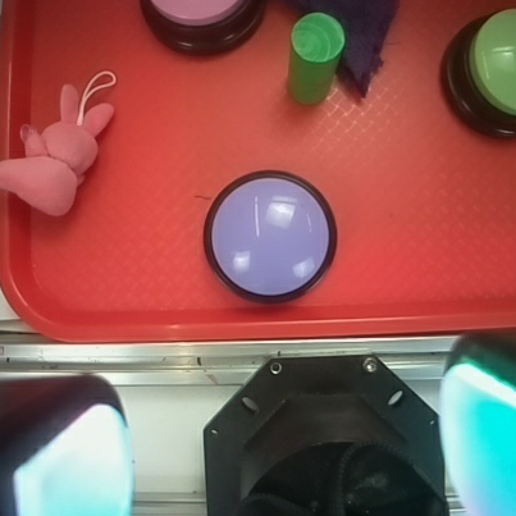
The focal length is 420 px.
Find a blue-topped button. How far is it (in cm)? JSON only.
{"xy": [269, 234], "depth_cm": 26.0}
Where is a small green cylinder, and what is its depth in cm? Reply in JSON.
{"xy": [315, 58], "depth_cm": 23.2}
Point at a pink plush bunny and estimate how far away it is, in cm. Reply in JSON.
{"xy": [56, 163], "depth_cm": 26.3}
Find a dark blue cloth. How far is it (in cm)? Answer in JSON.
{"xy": [336, 1], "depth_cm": 27.6}
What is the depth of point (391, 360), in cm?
28.8
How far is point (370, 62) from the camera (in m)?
0.278
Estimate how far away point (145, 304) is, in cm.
29.0
